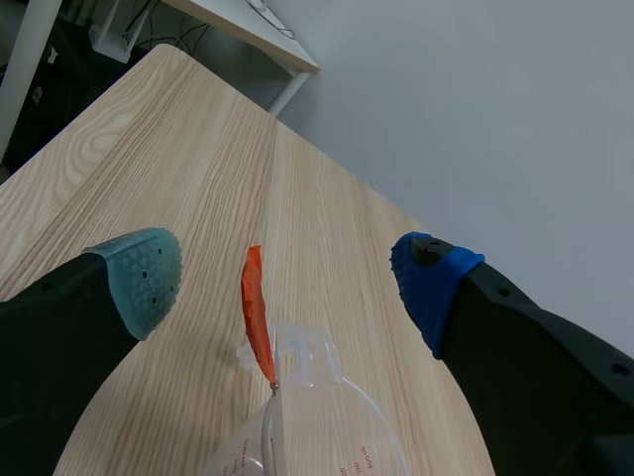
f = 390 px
Query: How far into the scene is the spot at pixel (418, 358), counting from the camera, in inches?
Result: 18 inches
Query: For this image, determine the depth of the spot at pixel (473, 109). [inches]
Result: 37 inches
Query: Where along the depth axis is the spot at pixel (258, 75), counting from the camera, in inches?
Result: 47 inches
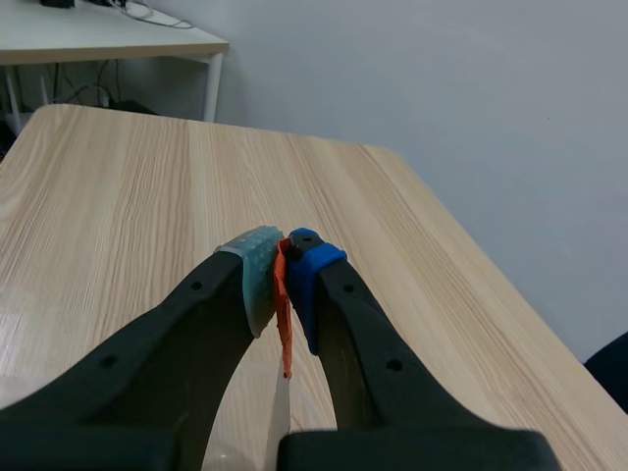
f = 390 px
Query: How far into the scene is the spot at pixel (487, 226), counting from the camera, in inches?
Result: 37 inches
Query: For this image, determine the depth of the spot at pixel (572, 107). [inches]
Result: 30 inches
Query: Where along the depth axis is the spot at pixel (118, 27), counting from the camera, in inches?
Result: 35 inches
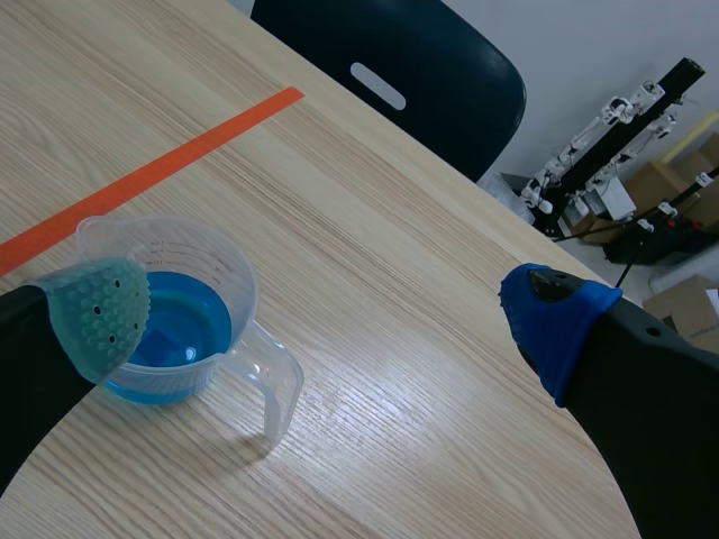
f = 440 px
Query: How far into the scene is the spot at pixel (258, 112), counting from the camera, in inches?
Result: 18 inches
Query: For this image, determine the depth of the spot at pixel (415, 518). [inches]
Result: 12 inches
Query: Where along the depth axis is the spot at pixel (379, 273), counting from the camera, in inches?
Result: 16 inches
